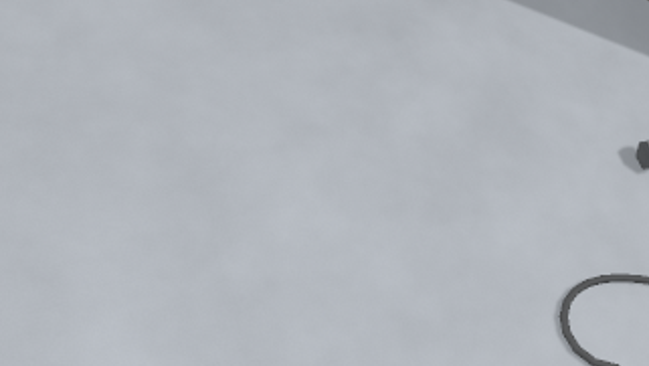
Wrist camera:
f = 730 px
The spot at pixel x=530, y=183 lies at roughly 15 in from the camera.
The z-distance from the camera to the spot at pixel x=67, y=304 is 12 in.
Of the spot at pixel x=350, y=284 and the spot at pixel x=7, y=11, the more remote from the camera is the spot at pixel x=7, y=11.
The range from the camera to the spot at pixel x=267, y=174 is 14 in.
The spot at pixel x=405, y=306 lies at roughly 13 in from the camera.
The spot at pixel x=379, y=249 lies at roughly 13 in from the camera.
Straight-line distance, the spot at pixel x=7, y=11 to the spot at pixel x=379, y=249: 8 in.
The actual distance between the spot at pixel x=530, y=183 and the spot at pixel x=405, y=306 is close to 4 in.
